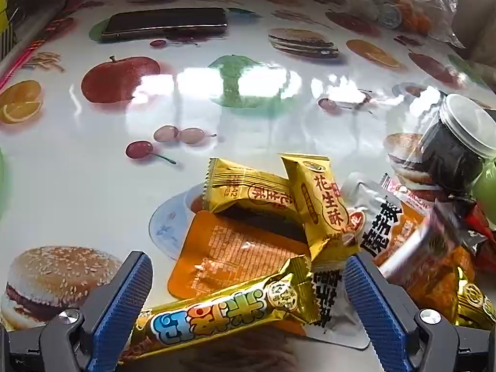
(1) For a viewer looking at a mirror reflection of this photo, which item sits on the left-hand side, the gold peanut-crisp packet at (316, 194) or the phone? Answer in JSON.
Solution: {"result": "the gold peanut-crisp packet"}
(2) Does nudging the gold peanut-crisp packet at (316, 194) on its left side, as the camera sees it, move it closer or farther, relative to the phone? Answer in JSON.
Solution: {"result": "farther"}
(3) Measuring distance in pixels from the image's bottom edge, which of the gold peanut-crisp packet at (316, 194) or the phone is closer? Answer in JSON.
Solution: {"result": "the gold peanut-crisp packet"}
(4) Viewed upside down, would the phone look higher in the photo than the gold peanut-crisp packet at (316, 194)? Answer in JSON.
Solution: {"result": "no"}
